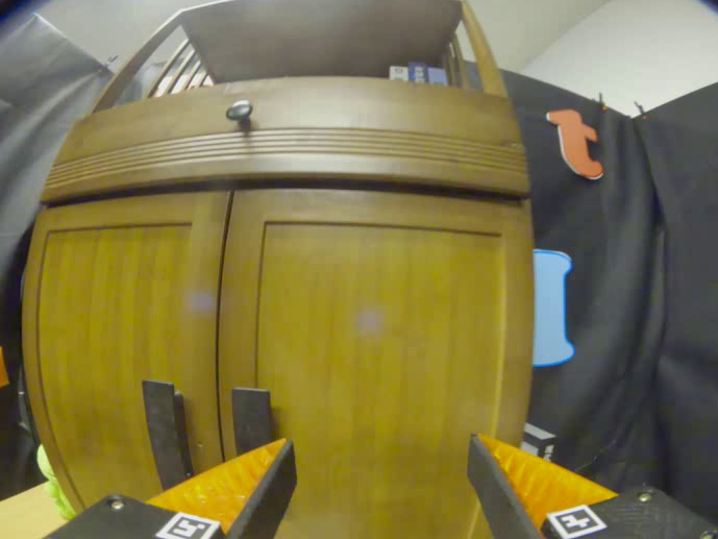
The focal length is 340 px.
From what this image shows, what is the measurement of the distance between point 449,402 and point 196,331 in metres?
0.243

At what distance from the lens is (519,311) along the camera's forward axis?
0.924 feet

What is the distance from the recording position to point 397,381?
0.273 metres

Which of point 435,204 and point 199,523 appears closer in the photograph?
point 199,523

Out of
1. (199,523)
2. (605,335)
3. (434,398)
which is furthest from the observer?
(605,335)

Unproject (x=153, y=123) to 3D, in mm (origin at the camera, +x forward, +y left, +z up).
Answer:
(301, 238, 200)

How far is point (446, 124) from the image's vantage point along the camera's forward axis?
12.19 inches

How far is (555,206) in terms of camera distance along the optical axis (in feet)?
2.498

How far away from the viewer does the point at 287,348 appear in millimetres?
276

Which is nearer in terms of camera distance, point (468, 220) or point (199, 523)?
point (199, 523)

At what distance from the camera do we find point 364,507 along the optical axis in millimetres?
249

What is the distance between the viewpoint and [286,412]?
0.265 meters

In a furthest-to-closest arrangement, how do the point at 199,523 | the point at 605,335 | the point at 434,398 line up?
the point at 605,335, the point at 434,398, the point at 199,523

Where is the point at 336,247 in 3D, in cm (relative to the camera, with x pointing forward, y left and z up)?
(29.3, 2.0, 2.2)

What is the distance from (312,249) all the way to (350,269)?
40mm

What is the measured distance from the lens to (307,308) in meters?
0.283

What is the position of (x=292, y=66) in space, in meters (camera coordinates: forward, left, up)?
(0.694, 0.175, 0.594)

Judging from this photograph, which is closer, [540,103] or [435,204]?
[435,204]

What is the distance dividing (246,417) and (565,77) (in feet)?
6.968

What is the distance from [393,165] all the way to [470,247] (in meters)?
0.112

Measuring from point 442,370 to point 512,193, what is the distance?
206mm

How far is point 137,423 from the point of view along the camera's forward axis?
0.839ft

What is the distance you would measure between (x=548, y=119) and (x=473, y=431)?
1013 millimetres
